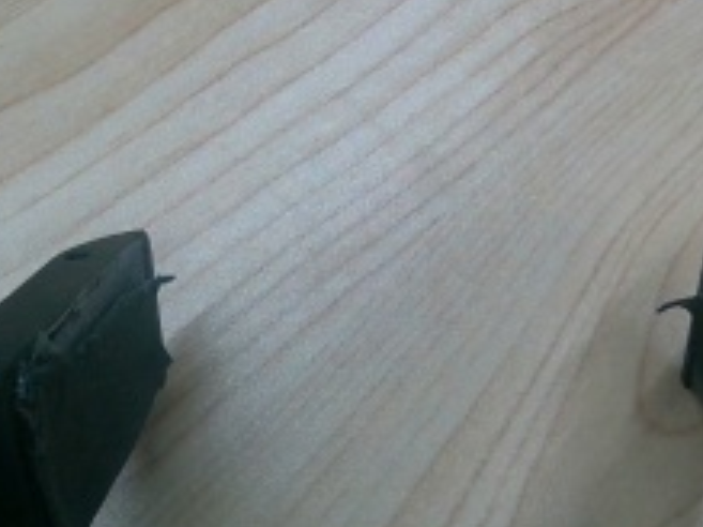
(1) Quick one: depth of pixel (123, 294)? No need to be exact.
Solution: 8 cm
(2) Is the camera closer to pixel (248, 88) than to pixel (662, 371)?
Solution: no
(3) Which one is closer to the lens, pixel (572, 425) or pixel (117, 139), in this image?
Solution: pixel (572, 425)
